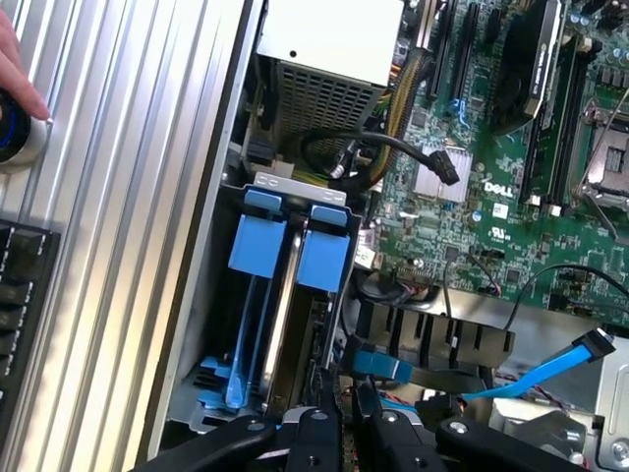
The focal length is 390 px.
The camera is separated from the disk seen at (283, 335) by 19cm.
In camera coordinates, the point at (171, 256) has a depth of 34cm.
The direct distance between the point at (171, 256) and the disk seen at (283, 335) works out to 19cm.
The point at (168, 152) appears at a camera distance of 34cm.
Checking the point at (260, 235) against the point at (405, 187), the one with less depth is the point at (260, 235).
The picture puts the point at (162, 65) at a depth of 34cm.
